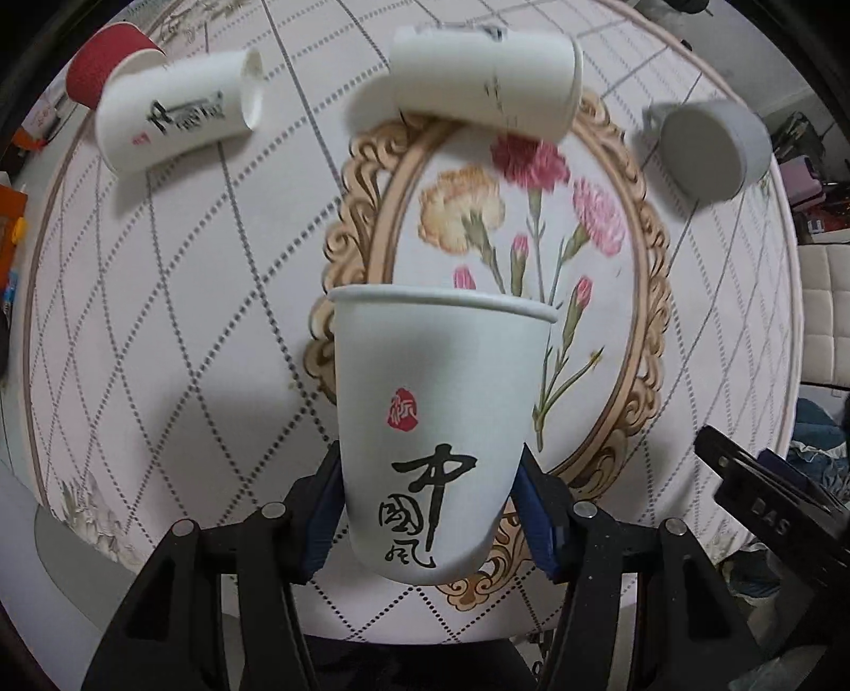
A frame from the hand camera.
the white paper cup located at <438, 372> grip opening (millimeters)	53
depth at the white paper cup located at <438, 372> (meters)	0.074
